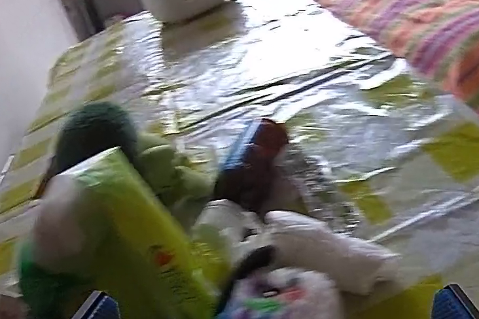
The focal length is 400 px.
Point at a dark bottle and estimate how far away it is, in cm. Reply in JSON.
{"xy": [250, 160], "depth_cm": 29.2}
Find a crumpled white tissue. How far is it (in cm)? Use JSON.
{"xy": [335, 251], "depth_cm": 21.6}
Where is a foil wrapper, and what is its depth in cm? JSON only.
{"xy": [315, 186], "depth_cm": 28.5}
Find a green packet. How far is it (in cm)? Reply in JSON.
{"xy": [145, 238], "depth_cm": 18.9}
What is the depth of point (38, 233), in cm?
17.4
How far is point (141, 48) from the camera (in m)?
0.747
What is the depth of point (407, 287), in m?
0.221
